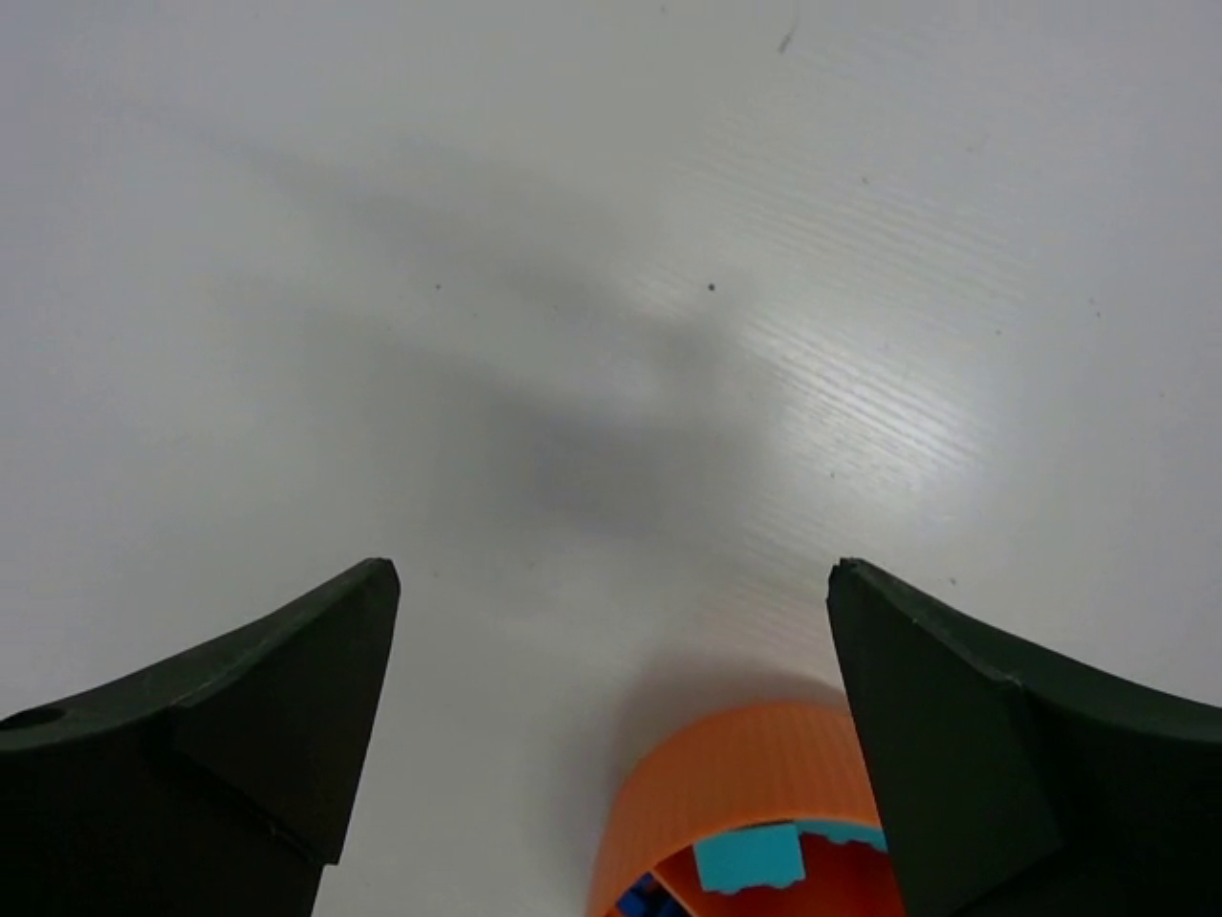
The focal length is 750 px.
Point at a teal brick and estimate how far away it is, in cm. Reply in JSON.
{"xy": [745, 856], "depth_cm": 22.4}
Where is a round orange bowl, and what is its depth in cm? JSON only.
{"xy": [736, 774], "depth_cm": 24.2}
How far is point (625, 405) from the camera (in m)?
0.296
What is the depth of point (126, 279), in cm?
30.5
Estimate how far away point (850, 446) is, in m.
0.290
